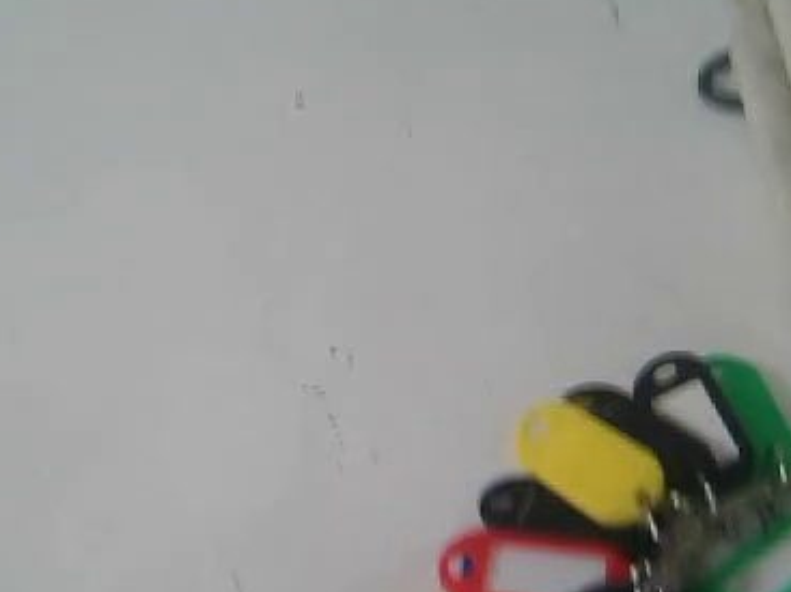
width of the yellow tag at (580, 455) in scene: 23 mm
